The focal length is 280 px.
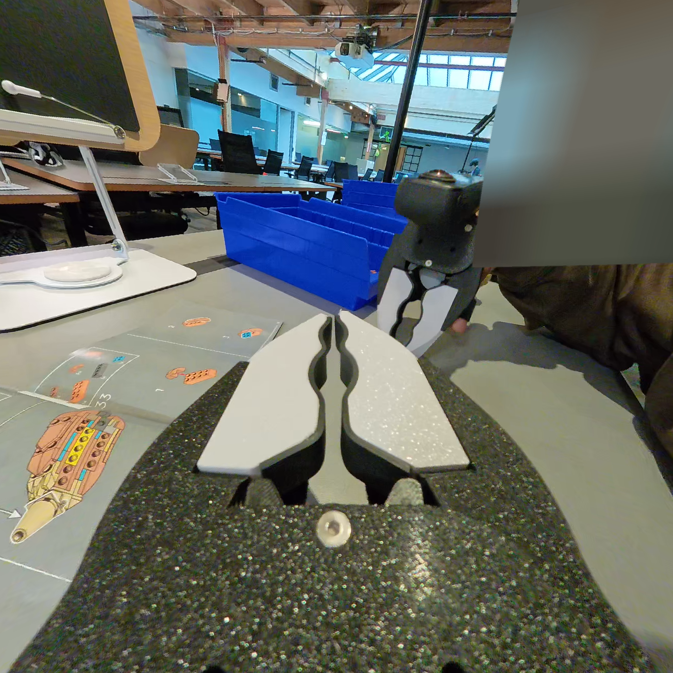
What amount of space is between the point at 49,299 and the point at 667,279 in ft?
2.067

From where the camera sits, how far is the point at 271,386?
0.085m

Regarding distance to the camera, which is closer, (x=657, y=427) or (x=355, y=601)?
(x=355, y=601)

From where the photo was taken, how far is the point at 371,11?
4.873 meters

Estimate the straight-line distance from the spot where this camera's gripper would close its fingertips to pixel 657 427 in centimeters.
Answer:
33.3

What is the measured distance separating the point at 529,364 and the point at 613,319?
0.325ft

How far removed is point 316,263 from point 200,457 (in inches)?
13.79

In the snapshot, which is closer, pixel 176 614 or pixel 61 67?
pixel 176 614

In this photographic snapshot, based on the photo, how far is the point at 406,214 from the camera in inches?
7.62

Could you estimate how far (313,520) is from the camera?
5.1 centimetres

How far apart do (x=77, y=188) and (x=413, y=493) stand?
5.939 feet

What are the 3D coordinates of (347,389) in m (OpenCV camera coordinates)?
(0.009, 0.047, 0.250)

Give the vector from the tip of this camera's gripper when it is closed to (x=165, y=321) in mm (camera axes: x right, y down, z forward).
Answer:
(-180, -7, 155)

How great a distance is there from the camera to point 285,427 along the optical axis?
0.240 feet

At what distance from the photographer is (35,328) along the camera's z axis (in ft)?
0.856

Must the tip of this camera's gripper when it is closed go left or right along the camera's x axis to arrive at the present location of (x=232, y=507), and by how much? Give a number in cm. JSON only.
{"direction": "left", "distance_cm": 2.0}

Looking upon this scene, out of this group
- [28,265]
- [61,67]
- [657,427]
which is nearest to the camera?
[657,427]

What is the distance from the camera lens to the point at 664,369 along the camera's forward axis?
0.262 meters

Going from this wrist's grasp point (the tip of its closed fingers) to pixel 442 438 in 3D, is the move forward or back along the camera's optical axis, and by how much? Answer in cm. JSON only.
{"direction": "back", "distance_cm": 7.5}

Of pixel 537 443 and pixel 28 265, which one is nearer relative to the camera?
pixel 537 443

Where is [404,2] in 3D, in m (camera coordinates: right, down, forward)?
(1.122, -5.487, 4.645)

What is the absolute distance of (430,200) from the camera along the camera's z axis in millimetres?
179

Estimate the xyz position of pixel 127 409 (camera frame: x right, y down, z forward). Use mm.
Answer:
(-138, 48, 185)

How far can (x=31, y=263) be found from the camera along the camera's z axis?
361 mm

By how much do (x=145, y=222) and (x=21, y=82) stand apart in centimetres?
178.8

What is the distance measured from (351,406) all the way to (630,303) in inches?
15.21

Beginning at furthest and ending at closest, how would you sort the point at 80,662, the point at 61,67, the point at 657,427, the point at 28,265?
the point at 28,265 > the point at 61,67 > the point at 657,427 > the point at 80,662
